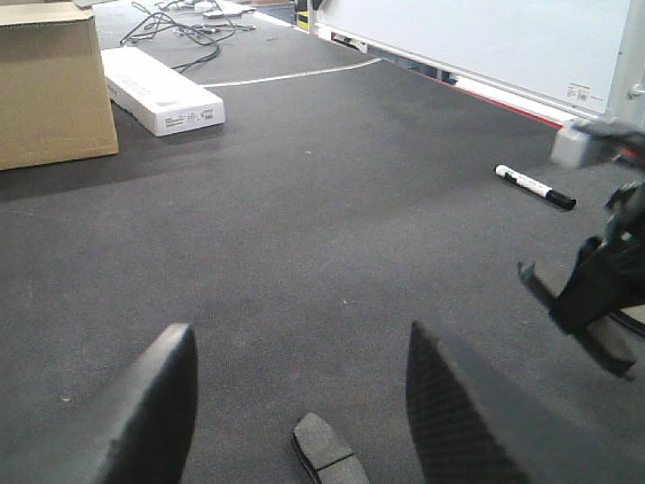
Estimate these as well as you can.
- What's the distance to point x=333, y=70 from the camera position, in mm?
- It's roughly 1429 mm from the lens.
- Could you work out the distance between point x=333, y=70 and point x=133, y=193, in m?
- Straight line: 0.769 m.
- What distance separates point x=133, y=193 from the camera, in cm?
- I'd say 82.7 cm.
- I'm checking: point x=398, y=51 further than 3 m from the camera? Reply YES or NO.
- NO
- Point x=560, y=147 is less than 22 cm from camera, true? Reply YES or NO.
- NO
